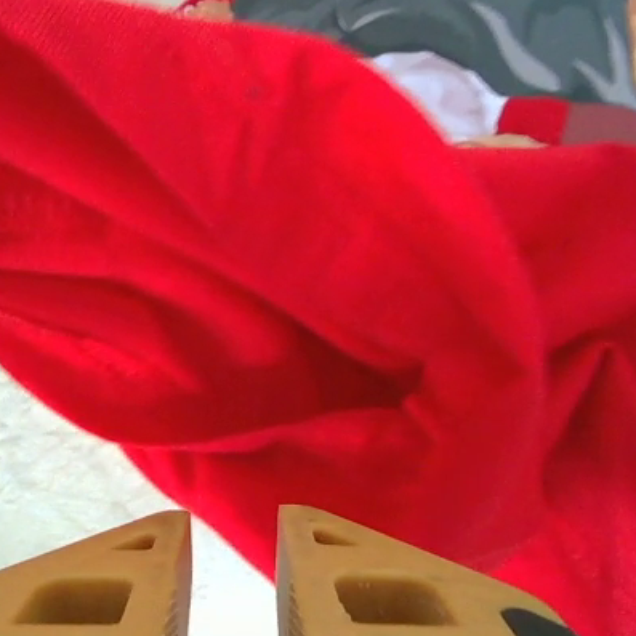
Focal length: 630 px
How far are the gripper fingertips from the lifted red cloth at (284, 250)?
Around 48 mm.

